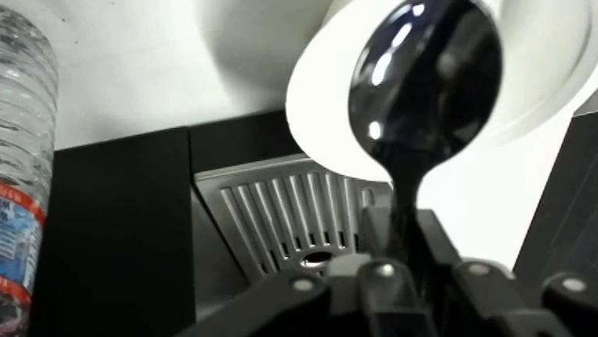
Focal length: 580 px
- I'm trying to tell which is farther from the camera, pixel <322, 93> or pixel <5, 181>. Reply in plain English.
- Of pixel <322, 93> and pixel <5, 181>, the one sitting further away is pixel <322, 93>.
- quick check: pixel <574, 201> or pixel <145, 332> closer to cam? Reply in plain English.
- Of pixel <574, 201> and pixel <145, 332>, nearest the camera position is pixel <145, 332>.
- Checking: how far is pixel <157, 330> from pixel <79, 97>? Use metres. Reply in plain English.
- The 3D distance between pixel <157, 330> and pixel <79, 97> comes to 0.134 m.
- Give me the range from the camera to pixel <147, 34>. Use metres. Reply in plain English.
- From where the picture was taken, pixel <147, 34> is about 0.286 m away.
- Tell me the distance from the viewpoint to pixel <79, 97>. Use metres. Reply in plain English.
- From the viewpoint of this photo, pixel <79, 97> is 0.315 m away.
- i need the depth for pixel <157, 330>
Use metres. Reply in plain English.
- The camera sees pixel <157, 330> at a depth of 0.275 m.
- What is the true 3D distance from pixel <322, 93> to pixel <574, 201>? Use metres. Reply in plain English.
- Pixel <322, 93> and pixel <574, 201> sit about 2.469 m from each other.
